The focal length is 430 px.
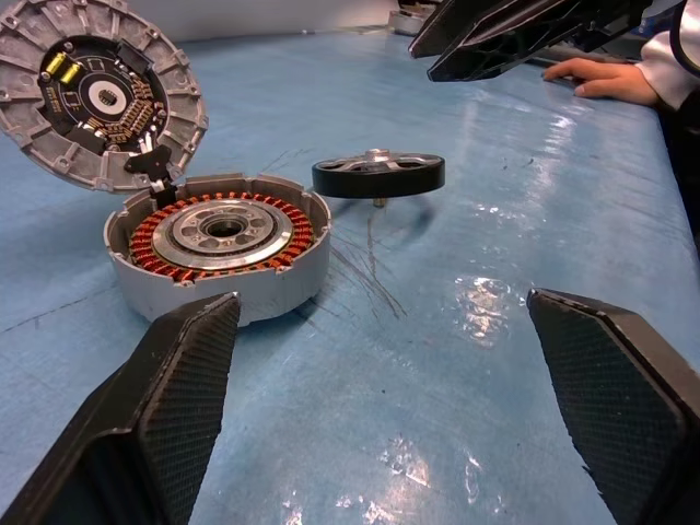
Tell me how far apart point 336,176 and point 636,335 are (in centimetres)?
20.6

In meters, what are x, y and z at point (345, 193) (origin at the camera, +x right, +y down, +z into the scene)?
(-0.003, -0.043, 0.260)

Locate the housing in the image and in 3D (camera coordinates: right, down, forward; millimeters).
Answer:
(219,242), at (-60, -10, 199)

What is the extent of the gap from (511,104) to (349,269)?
1.457 ft

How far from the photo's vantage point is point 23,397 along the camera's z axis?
163 mm

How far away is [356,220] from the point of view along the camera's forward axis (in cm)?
28.9

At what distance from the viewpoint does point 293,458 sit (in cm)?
15.3

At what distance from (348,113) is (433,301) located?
30.1cm

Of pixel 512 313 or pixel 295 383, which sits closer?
pixel 295 383

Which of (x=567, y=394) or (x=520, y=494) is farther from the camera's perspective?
(x=520, y=494)

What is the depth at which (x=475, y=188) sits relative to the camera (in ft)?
1.14

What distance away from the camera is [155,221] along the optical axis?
8.40 inches

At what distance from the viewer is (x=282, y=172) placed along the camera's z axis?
1.098 feet

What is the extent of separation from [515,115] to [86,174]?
19.06 inches

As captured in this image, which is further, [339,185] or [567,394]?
[339,185]

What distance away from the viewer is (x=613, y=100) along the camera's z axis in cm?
65.9

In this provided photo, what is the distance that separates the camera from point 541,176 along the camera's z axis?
382mm

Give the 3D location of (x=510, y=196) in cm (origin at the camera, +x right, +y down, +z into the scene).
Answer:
(12.8, -5.4, 34.2)
